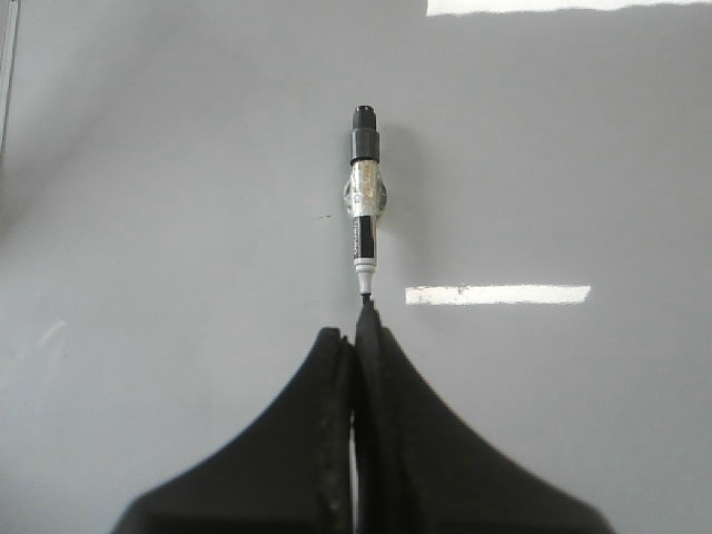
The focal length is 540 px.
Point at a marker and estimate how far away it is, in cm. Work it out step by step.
Position in the image: (364, 191)
Endpoints: (345, 204), (384, 204)
Size in the image = 384 − 345 = 39 px
True size ≈ 2.7 cm
Depth = focal length × true size / size in the image = 540 × 2.7 / 39 = 37.4 cm
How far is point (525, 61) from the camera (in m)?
0.398
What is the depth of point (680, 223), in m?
0.375
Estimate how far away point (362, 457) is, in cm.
9.8
